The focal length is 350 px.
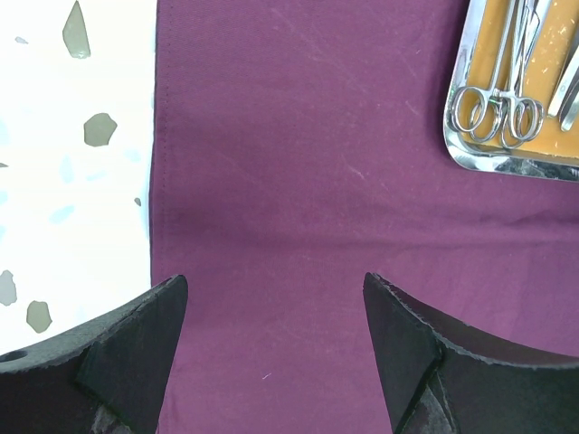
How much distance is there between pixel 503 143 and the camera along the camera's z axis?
24.0 centimetres

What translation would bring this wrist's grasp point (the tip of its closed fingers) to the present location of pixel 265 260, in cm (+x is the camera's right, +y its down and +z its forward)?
(-1.1, 0.2, 7.9)

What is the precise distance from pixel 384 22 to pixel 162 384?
0.21m

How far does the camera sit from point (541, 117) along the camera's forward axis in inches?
9.64

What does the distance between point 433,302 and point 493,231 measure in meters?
0.07

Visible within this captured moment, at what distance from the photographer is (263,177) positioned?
0.688ft

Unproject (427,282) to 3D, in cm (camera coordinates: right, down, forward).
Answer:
(10.3, 4.9, 27.5)

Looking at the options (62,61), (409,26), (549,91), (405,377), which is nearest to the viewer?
(405,377)

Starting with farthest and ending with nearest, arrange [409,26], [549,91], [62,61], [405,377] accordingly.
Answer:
[549,91], [409,26], [62,61], [405,377]

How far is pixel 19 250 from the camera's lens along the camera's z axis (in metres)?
0.18

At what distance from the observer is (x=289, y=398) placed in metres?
0.27

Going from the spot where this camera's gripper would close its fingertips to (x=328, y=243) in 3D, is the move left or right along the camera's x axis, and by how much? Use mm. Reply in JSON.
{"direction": "right", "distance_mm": 30}

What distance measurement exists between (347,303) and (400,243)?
0.06 m

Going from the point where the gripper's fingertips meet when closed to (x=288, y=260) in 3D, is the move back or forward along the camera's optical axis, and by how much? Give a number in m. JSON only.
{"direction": "forward", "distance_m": 0.083}

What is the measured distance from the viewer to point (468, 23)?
20.6 centimetres

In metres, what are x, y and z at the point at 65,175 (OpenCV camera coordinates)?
(-0.120, -0.023, 0.181)

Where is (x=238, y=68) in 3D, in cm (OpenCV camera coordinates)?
(-3.1, -8.2, 18.9)

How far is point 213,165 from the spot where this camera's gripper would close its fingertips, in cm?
8.5

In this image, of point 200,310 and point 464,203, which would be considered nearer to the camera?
point 200,310

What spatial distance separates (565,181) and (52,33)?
0.35m

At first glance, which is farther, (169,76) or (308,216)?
(308,216)

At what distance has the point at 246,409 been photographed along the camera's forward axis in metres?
0.26

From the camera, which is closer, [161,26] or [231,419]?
[161,26]

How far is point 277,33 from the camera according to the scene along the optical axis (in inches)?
7.45

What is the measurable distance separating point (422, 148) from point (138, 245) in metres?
0.19

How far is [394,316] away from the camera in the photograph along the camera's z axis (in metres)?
0.10

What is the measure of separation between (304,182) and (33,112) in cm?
14.4
